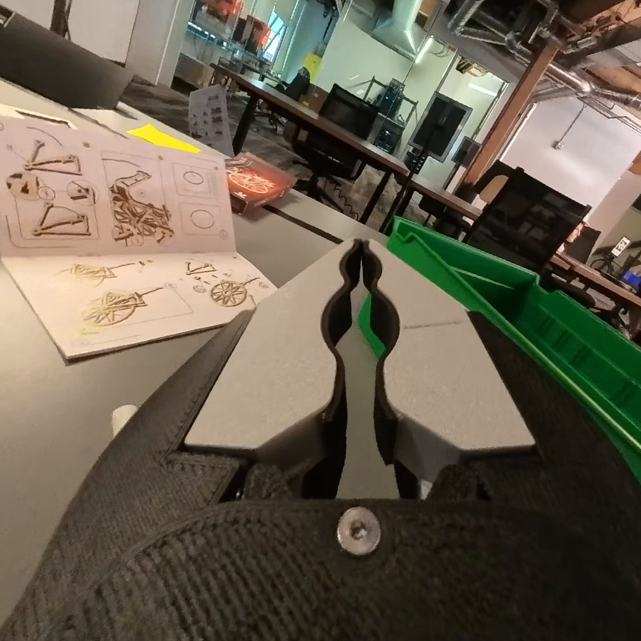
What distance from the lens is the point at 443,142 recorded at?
1.84 m

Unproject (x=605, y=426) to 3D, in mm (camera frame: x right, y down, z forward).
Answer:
(115, 42, 142)

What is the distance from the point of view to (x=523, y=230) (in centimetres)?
182.3

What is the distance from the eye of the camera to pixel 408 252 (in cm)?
27.2

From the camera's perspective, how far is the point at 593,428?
0.07 m

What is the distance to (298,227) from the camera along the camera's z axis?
0.49m

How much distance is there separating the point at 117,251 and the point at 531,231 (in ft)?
6.72

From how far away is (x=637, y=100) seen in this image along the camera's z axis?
406.8 cm

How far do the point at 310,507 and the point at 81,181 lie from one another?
0.28m

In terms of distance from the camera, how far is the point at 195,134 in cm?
231.4

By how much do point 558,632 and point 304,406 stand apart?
0.155 feet

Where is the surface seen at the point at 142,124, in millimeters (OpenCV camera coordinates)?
(-262, -298, 553)

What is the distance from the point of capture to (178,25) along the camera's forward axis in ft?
14.22

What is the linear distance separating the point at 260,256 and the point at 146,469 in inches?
12.30

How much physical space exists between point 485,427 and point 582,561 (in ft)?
0.07

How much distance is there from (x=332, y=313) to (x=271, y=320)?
0.63 inches

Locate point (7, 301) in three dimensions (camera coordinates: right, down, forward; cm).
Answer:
(-15.4, -1.3, 20.5)

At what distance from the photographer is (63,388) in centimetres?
18.0
